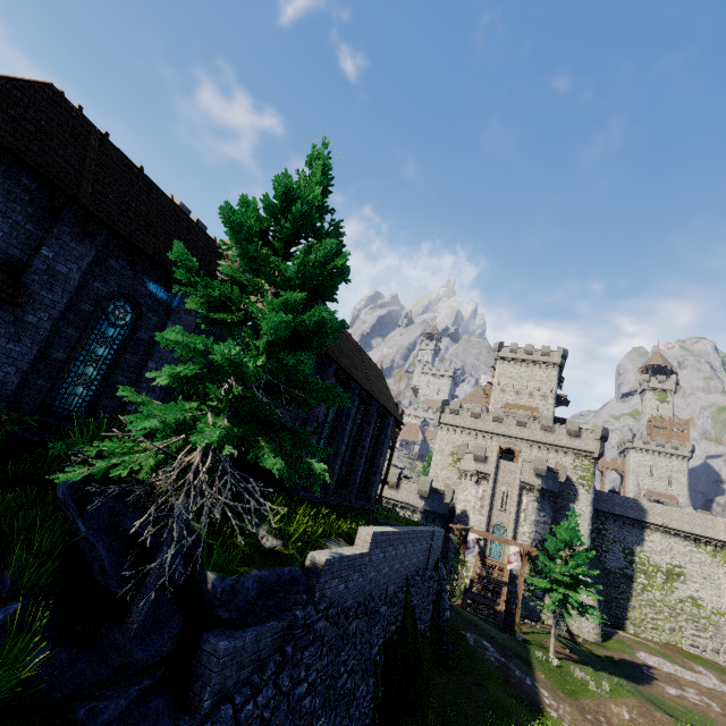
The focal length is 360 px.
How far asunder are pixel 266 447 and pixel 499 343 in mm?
65461

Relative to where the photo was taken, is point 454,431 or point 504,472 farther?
point 454,431

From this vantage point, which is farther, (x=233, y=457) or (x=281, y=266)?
(x=233, y=457)

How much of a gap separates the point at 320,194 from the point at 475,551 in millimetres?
45601

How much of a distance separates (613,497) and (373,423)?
4559 centimetres

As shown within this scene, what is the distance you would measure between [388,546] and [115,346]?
37.1 feet

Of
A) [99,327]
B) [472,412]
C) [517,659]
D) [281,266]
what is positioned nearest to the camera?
[281,266]

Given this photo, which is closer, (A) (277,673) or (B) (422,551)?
(A) (277,673)

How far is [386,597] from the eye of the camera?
13523 millimetres

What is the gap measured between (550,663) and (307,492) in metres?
25.0

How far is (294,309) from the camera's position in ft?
18.8

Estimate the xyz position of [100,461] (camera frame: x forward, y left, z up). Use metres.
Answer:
(5.08, 3.67, -1.37)

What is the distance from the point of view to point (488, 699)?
1723 cm

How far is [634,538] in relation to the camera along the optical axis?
47031mm

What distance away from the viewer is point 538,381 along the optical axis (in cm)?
6116

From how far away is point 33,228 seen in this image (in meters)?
9.01

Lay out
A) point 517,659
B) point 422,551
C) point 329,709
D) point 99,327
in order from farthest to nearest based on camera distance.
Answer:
point 517,659 > point 422,551 > point 99,327 > point 329,709

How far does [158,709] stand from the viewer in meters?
5.39

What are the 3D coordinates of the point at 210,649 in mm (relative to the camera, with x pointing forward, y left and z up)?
(5977, 2512, -4716)

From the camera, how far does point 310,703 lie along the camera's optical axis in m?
8.14

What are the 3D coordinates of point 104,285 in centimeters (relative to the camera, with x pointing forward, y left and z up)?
(1063, 756, 228)

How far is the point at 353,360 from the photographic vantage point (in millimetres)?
19578

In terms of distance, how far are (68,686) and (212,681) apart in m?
1.99
